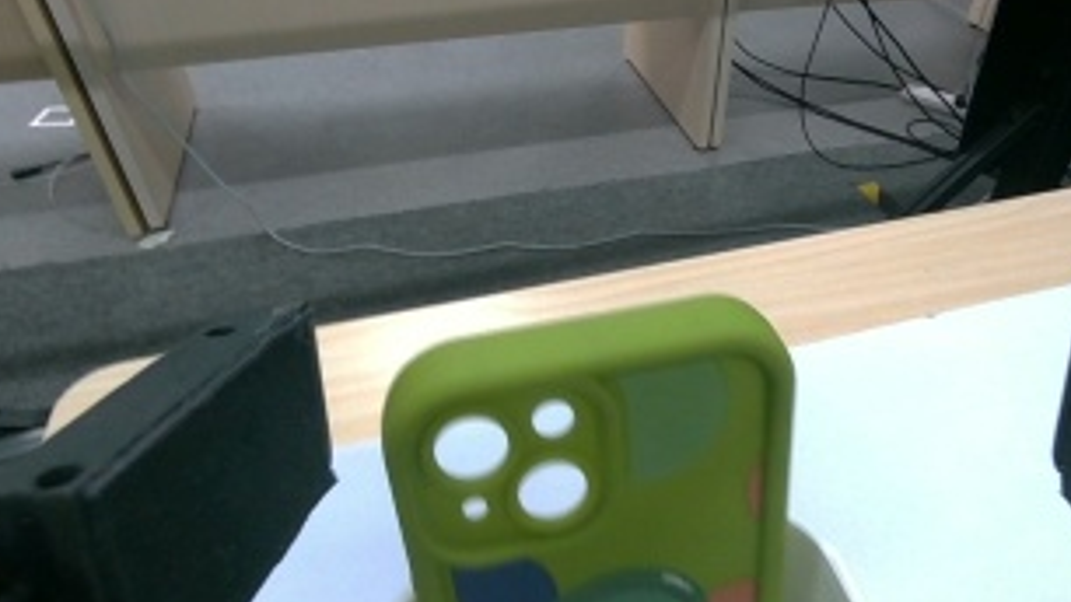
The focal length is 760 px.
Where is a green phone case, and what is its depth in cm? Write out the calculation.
Pixel: (596, 498)
Edges: (393, 491), (785, 491)
Apparent size = 785 - 393 = 392 px
Real size ≈ 7.5 cm
Distance = focal length × real size / apparent size = 760 × 7.5 / 392 = 14.5 cm
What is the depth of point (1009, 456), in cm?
30.5
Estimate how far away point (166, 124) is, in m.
1.62
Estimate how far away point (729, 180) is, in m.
1.71
